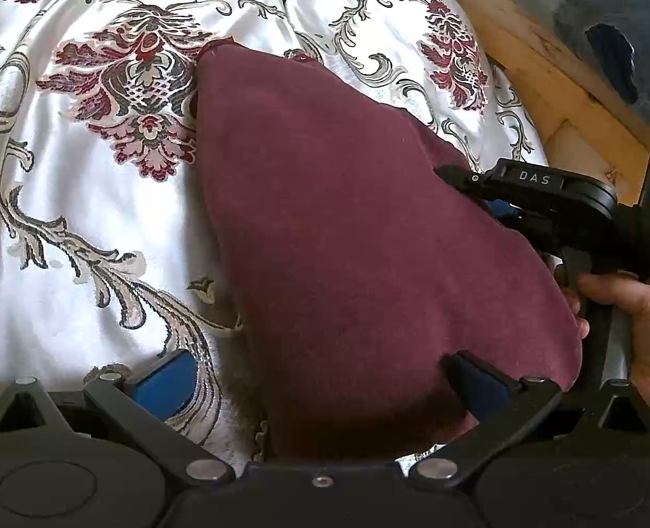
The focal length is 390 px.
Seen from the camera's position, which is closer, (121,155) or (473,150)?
(121,155)

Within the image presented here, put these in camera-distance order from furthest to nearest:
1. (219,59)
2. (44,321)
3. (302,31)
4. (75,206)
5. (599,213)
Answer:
1. (302,31)
2. (219,59)
3. (599,213)
4. (75,206)
5. (44,321)

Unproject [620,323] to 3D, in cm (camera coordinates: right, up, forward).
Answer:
(18.8, -3.8, 19.7)

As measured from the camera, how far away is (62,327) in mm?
134

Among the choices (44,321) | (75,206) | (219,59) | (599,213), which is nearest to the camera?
(44,321)

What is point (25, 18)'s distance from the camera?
0.671 feet

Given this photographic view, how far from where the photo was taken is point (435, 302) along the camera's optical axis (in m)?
0.175

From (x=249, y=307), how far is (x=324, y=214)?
57 millimetres

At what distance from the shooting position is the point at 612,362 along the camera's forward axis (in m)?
0.193

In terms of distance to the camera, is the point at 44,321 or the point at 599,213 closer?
the point at 44,321

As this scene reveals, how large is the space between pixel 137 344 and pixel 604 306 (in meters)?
0.263

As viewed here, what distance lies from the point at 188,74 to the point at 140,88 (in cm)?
3.7

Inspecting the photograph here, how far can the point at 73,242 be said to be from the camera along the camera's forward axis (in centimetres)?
15.9

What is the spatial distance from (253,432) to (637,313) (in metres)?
0.231

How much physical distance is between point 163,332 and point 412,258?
0.392ft

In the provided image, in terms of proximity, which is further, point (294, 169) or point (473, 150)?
point (473, 150)

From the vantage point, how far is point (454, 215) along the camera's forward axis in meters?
0.223

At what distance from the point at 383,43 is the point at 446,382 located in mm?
385

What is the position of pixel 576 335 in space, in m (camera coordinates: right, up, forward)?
(0.138, -0.039, 0.182)

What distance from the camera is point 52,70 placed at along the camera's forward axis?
0.631 feet

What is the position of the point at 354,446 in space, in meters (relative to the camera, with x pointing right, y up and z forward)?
(0.012, -0.072, 0.143)

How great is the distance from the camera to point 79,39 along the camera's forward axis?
215 mm

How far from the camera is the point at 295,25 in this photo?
35.8cm
